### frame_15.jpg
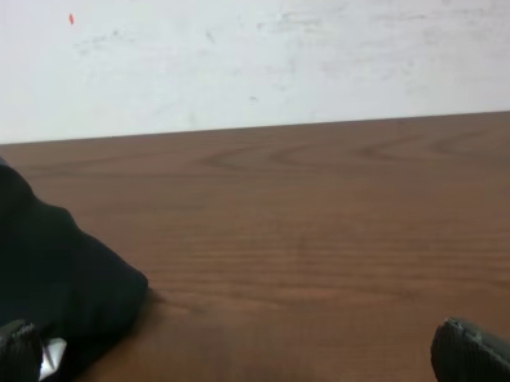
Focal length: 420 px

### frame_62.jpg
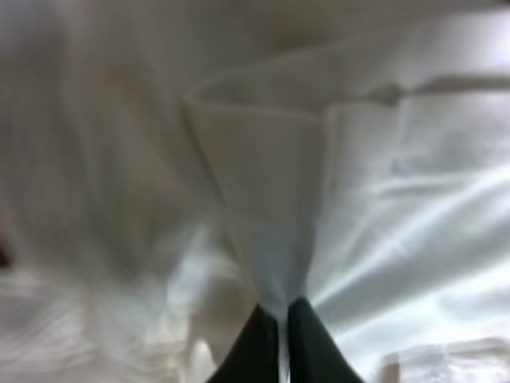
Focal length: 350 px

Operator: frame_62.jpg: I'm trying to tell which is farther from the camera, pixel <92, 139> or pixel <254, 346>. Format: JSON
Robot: {"answer": "pixel <92, 139>"}
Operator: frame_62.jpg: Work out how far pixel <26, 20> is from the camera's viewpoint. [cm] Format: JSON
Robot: {"answer_cm": 8.5}
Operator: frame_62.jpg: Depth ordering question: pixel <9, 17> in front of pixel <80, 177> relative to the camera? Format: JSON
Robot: {"answer": true}
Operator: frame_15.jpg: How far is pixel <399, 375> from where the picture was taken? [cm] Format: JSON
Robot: {"answer_cm": 26.8}
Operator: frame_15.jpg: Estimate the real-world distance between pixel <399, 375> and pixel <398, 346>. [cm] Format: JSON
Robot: {"answer_cm": 2.2}
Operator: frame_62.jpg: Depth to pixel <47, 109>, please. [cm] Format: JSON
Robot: {"answer_cm": 9.5}
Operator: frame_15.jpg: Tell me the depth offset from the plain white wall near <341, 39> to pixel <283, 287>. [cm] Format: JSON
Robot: {"answer_cm": -21.9}
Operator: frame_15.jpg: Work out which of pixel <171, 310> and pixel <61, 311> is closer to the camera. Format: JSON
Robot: {"answer": "pixel <61, 311>"}
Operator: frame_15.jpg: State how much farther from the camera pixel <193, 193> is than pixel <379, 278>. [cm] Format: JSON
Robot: {"answer_cm": 12.2}
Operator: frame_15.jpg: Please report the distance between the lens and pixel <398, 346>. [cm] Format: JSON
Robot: {"answer_cm": 28.6}
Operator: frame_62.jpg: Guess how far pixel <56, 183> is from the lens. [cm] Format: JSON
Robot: {"answer_cm": 10.5}
